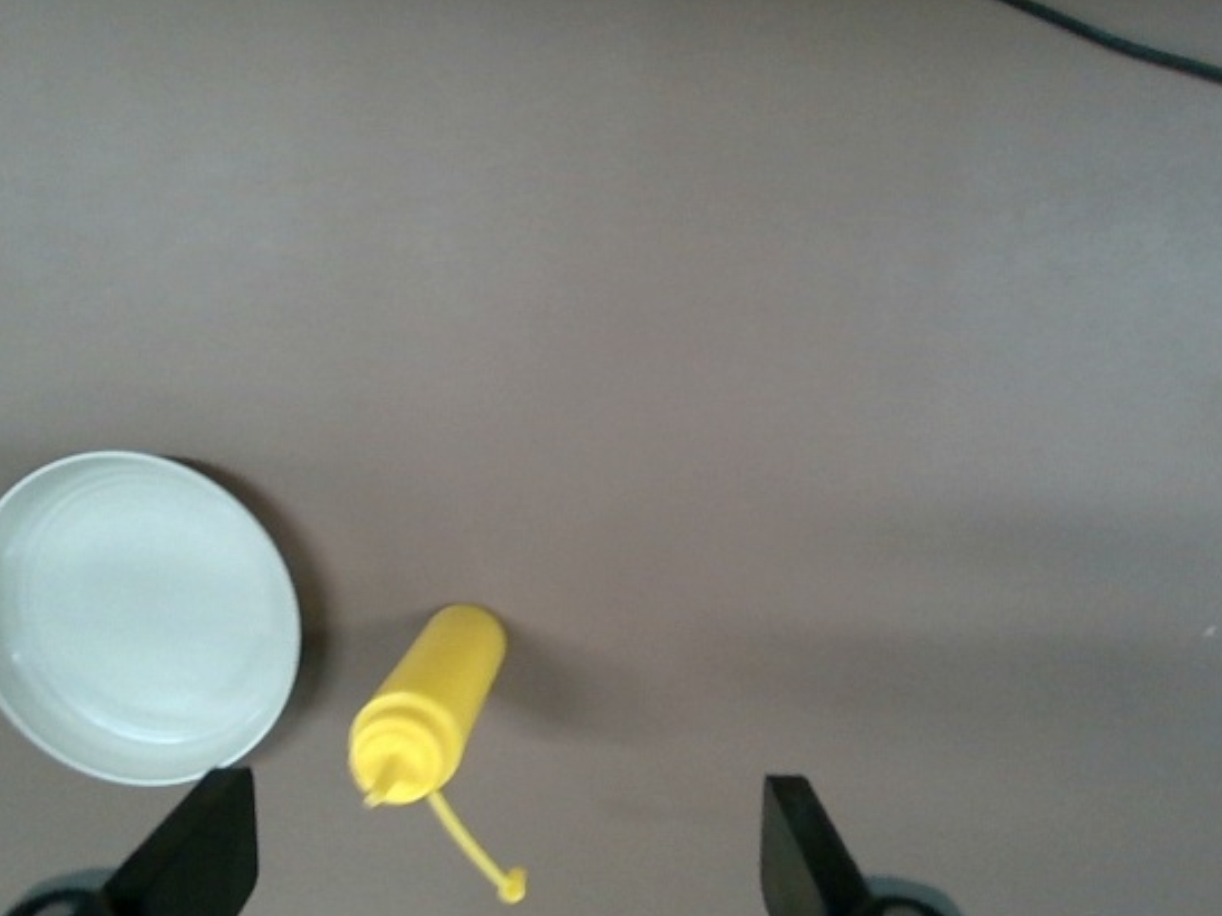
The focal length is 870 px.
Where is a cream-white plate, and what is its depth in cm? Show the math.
Position in the image: (128, 597)
Opposite edges: (7, 493), (256, 742)
Size in pixels = √((256 - 7)² + (742 - 493)²) = 352 px
Real size ≈ 19.8 cm
Depth = focal length · real size / size in pixels = 870 · 19.8 / 352 = 48.9 cm
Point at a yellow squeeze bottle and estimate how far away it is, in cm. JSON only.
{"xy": [412, 731], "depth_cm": 35.3}
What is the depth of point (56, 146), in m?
0.470
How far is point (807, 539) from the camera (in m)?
0.474
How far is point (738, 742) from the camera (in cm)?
49.6
